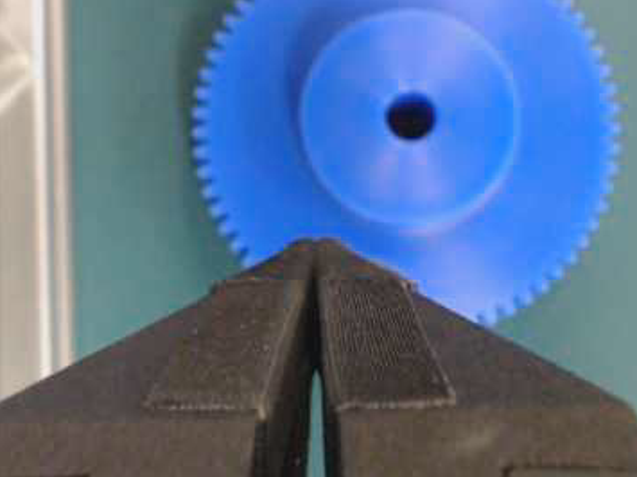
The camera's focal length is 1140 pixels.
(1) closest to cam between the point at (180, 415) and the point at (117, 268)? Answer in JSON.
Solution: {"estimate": "point at (180, 415)"}
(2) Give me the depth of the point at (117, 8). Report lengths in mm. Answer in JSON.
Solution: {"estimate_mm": 291}
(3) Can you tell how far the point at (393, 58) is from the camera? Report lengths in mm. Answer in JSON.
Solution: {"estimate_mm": 266}
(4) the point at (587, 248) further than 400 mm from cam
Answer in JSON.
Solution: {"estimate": false}
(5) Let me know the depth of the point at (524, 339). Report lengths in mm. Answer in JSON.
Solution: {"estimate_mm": 282}
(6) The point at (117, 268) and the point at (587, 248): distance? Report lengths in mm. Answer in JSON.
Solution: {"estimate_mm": 117}
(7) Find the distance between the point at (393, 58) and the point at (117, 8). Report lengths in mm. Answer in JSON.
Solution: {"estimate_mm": 75}
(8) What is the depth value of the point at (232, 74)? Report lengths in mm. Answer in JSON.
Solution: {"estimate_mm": 275}
